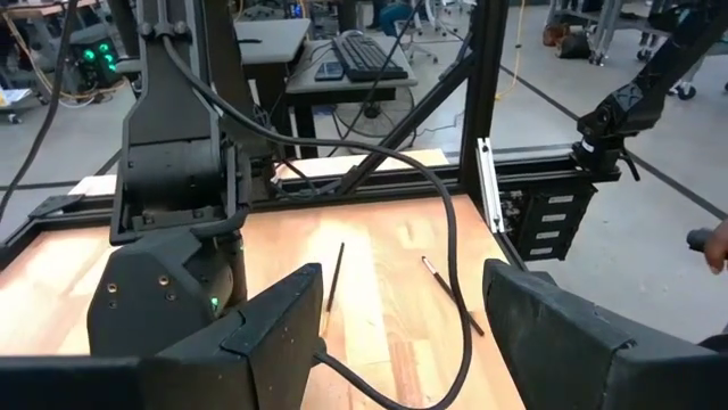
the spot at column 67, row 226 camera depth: 59.9 cm.
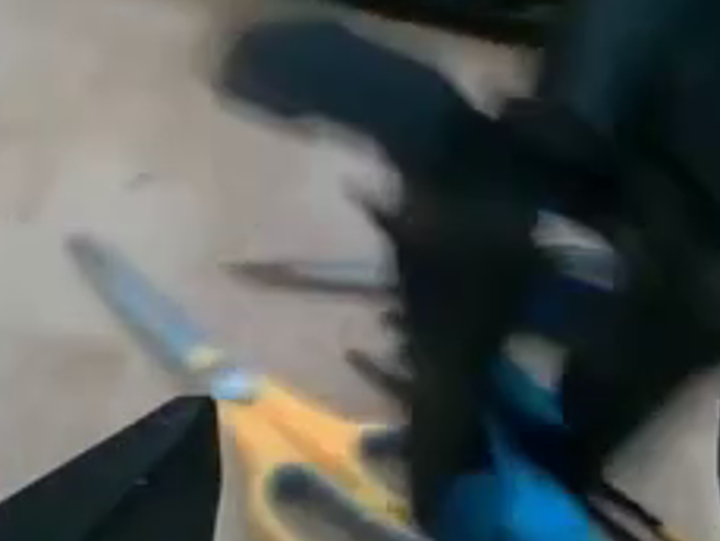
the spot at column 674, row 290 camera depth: 21.7 cm.
